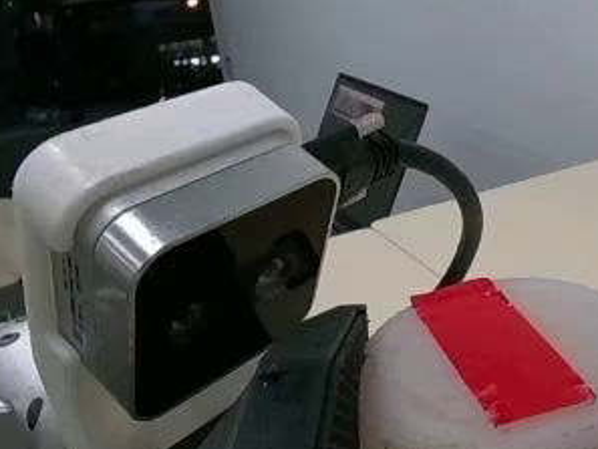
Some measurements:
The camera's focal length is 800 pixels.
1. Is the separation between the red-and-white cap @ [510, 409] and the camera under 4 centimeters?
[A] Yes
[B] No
B
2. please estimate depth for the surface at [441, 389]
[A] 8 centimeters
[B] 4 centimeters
A
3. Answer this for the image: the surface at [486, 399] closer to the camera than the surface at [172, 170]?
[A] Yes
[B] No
A
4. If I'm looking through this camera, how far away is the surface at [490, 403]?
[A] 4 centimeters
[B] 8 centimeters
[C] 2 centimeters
B
